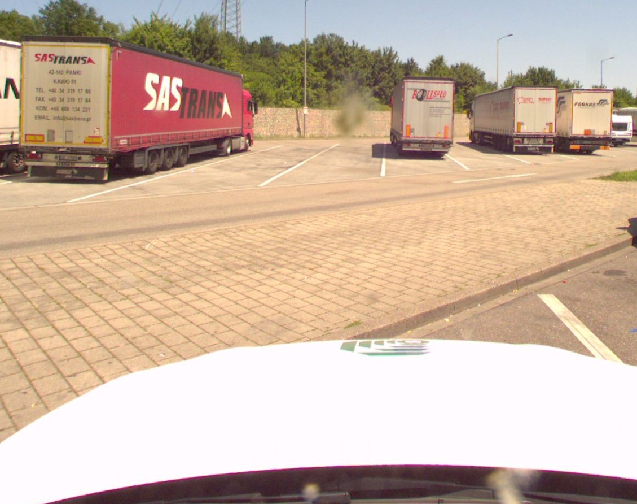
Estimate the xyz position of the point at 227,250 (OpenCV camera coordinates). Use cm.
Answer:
(-104, -5, 672)

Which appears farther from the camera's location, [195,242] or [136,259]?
[195,242]

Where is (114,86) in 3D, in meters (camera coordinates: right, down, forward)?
(-5.65, -4.56, 15.37)

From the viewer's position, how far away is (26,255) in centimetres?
648

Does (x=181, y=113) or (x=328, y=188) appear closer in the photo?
(x=328, y=188)

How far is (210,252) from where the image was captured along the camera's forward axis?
655 cm

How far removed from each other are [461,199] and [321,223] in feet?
12.2

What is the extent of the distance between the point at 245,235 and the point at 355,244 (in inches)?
61.3

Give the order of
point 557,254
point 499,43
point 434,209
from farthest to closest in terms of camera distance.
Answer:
point 499,43 > point 434,209 > point 557,254

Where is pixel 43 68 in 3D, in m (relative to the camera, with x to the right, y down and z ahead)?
(-7.52, -5.00, 15.26)

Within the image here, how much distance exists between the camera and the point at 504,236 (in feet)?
23.9

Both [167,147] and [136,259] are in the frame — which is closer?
[136,259]

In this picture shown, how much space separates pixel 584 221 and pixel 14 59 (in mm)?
17096

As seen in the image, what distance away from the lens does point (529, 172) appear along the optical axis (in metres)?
19.2

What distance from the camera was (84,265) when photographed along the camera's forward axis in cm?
614

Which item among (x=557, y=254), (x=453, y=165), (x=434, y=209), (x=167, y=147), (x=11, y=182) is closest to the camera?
(x=557, y=254)

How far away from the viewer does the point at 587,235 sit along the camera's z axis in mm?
7220

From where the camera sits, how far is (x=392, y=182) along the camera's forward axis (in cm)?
1624

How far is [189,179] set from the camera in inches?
679

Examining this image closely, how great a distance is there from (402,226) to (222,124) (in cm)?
1878

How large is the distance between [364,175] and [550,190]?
782 cm

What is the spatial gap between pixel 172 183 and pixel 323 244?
1067cm

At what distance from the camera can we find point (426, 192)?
1308 centimetres
